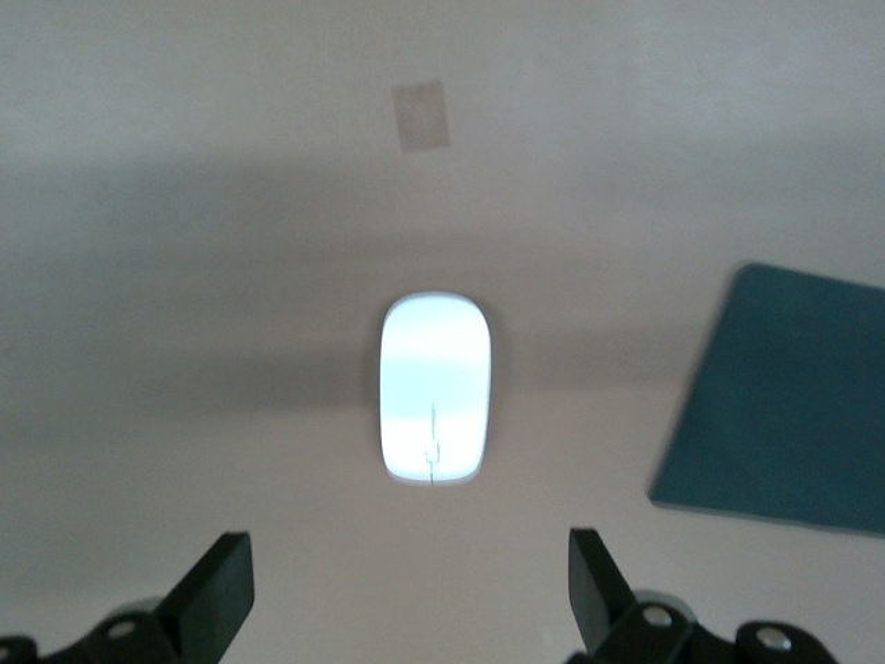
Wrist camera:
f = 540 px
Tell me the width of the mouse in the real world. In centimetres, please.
Roughly 6.1 cm
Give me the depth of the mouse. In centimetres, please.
Roughly 29.5 cm
